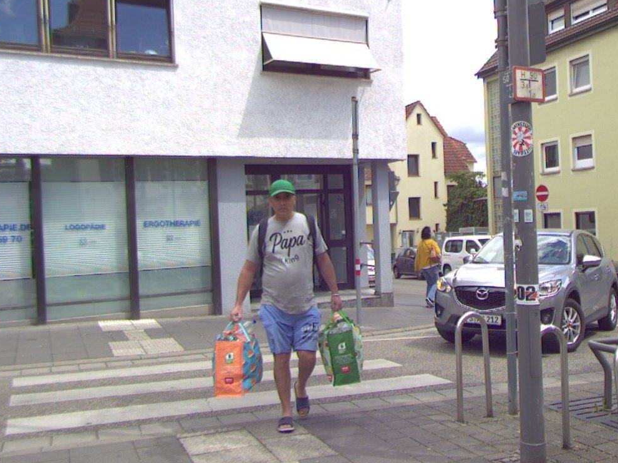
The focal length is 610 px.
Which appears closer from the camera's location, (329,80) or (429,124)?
(329,80)

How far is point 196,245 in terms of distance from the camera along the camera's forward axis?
11.4 meters

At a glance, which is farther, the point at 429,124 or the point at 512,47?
the point at 429,124

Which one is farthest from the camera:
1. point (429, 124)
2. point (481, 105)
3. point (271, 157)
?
point (429, 124)

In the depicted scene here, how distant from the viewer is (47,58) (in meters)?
10.1

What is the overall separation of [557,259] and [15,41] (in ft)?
28.6

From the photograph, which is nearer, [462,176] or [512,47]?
[512,47]

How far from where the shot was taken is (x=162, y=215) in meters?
11.1

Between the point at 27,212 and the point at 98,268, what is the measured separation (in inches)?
54.9

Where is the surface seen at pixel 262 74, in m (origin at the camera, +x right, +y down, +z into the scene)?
(-0.83, -2.78, 11.44)

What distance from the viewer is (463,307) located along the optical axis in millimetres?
7944

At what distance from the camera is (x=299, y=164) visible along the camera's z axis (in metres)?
13.6

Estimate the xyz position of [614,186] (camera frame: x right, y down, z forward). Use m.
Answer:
(10.86, -1.55, 20.83)

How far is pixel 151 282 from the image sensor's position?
1114 centimetres

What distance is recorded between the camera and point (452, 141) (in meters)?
47.9

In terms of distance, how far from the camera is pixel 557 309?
7478 mm

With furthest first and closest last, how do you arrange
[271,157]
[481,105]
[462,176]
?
[462,176]
[481,105]
[271,157]

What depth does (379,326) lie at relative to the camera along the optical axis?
386 inches

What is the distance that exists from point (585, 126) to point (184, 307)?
17.3m

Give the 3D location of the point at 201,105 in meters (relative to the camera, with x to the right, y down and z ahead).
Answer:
(-1.86, -2.12, 10.96)

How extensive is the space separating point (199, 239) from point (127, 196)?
4.73 feet

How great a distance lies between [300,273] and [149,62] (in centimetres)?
712

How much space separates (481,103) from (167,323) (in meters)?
22.4
